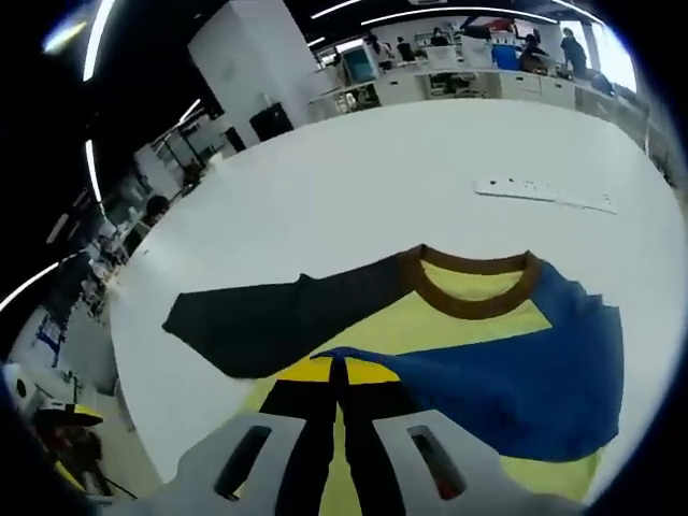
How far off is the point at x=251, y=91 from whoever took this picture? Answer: 204.2 cm
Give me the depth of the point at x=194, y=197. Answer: 95.7 cm
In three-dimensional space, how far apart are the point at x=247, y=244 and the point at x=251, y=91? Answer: 272.8 cm
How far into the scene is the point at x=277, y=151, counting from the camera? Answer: 78.5 cm
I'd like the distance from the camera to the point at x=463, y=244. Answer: 22.5 cm
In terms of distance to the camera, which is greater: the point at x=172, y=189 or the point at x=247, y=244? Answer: the point at x=172, y=189
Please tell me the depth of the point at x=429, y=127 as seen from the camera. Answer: 45.9 cm
